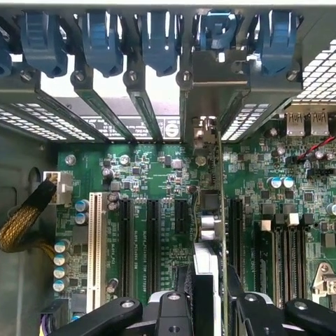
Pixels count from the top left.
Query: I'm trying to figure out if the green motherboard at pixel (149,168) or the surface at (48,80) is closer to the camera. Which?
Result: The surface at (48,80) is nearer the lens.
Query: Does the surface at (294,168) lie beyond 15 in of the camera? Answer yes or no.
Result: no
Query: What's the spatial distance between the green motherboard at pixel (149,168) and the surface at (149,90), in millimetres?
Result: Roughly 108 mm.
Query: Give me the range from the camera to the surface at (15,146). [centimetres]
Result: I'd estimate 17.8 cm.
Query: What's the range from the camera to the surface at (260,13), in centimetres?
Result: The surface at (260,13) sits about 9.0 cm away.
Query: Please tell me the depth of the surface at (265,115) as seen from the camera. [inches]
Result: Looks like 5.4 in.
